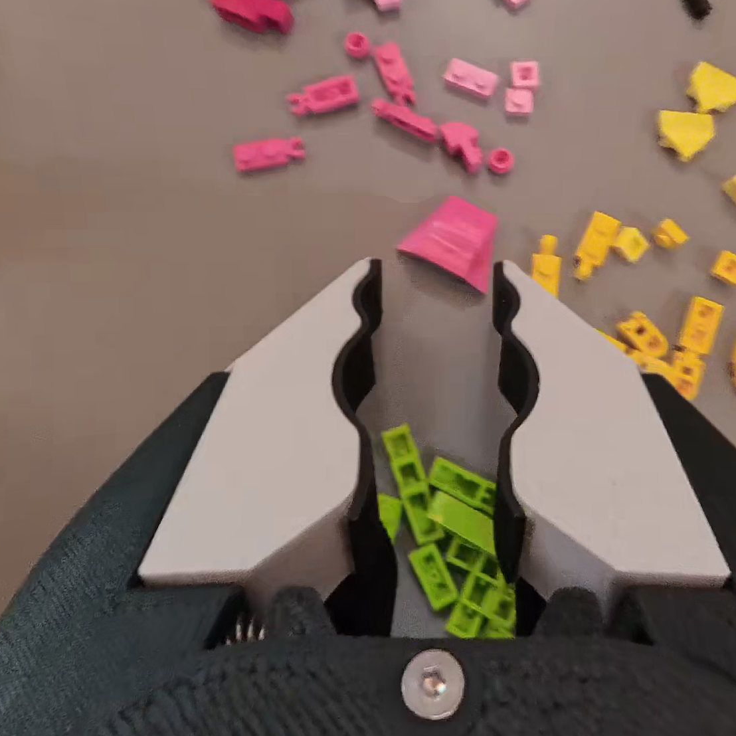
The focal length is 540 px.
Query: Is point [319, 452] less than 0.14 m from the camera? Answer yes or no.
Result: Yes
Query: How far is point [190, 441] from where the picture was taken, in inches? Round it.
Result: 3 in
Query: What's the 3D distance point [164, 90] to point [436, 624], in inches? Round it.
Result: 7 in
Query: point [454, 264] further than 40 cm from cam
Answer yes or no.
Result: No
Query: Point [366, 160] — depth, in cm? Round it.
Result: 17 cm
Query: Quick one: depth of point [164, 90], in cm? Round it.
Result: 18 cm
